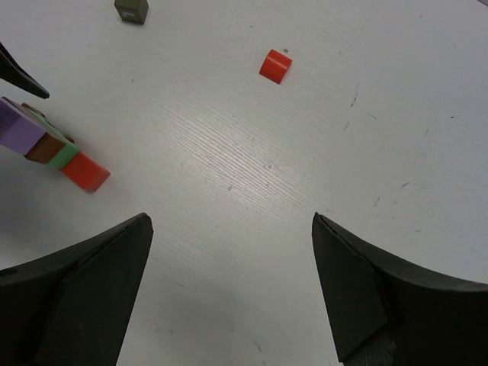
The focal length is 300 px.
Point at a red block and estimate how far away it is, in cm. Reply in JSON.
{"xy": [88, 175], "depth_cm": 33.3}
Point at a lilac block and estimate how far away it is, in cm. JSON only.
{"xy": [20, 133], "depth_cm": 25.9}
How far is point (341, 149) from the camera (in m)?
0.383
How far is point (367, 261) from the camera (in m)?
0.088
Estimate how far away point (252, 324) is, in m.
0.353
